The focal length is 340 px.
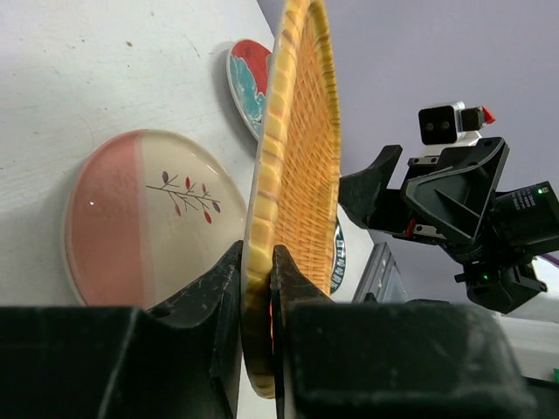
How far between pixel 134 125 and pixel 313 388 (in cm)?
36.3

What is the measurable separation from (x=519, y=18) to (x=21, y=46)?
2.320 ft

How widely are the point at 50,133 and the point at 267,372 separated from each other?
0.27 meters

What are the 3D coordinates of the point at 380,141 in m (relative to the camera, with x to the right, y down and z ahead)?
(0.231, -0.153, 0.736)

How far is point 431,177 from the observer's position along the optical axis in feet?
0.88

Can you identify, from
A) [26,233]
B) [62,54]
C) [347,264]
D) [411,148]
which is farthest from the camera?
[411,148]

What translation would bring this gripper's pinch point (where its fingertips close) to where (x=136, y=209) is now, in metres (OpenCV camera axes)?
(-0.113, -0.020, 0.147)

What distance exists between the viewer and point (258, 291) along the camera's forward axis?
0.350 ft

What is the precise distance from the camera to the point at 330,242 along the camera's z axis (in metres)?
0.30

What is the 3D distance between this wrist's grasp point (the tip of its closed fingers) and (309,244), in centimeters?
11.0

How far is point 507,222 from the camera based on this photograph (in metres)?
0.33

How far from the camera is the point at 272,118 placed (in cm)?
11.9

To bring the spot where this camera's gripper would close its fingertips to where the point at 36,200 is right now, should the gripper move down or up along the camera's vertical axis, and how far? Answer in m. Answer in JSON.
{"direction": "up", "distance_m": 0.026}

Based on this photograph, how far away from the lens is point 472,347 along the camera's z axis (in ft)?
0.10

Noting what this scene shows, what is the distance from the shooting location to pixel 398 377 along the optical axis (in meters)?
0.03

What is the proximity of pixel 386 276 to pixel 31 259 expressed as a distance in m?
0.69

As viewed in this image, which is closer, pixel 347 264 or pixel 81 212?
pixel 81 212

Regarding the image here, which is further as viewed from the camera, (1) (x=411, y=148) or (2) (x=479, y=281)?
(1) (x=411, y=148)

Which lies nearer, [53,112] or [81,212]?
[81,212]

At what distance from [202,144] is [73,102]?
5.90 inches

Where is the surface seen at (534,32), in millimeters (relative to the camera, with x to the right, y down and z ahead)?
(435, -300, 566)

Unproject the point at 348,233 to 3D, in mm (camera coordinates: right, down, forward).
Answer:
(153, 42, 691)

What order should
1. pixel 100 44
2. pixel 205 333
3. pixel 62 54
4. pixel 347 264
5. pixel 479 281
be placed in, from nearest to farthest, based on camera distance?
pixel 205 333 < pixel 62 54 < pixel 100 44 < pixel 479 281 < pixel 347 264

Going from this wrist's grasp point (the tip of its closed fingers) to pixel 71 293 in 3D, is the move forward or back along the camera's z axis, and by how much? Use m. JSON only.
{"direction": "forward", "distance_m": 0.105}

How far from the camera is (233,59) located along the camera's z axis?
49.2 centimetres

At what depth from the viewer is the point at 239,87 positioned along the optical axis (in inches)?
19.67

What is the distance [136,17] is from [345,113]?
0.47 m
